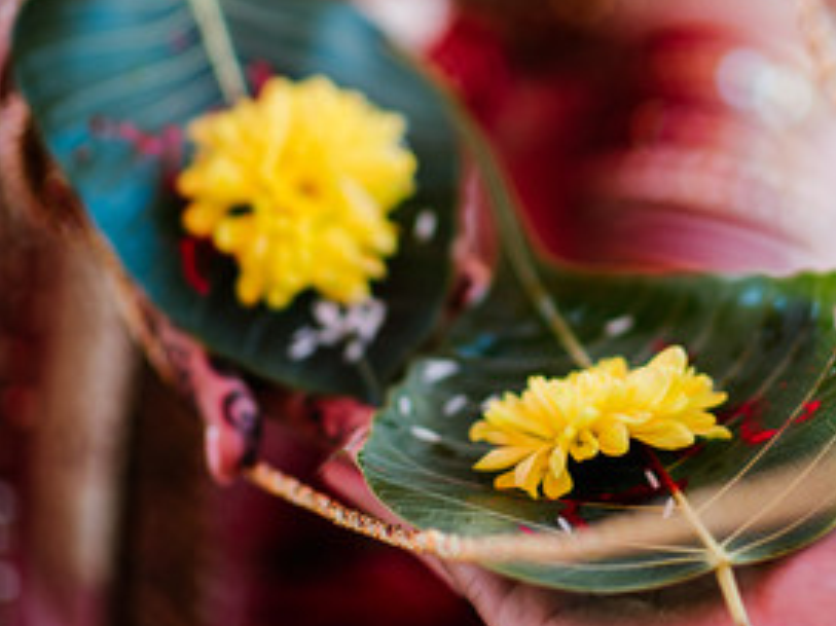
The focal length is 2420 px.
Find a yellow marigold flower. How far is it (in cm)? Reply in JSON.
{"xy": [593, 420], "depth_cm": 53.7}
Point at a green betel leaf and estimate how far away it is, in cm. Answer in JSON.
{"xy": [627, 504], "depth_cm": 52.4}
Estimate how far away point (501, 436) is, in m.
0.55
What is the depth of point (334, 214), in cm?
62.4
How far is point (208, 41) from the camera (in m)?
0.67
